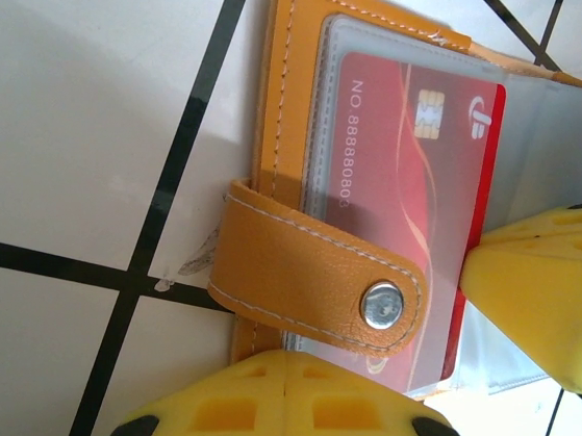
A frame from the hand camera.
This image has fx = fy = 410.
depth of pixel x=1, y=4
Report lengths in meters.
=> 0.060 meters.
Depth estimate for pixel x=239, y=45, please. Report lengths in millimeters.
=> 81 millimeters.
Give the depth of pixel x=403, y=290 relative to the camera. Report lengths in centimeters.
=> 8.4 centimeters.
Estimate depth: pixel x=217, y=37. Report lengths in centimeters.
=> 7.8 centimeters.
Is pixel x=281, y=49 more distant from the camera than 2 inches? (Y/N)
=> Y.
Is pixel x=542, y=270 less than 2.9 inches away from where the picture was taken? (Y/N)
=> N.
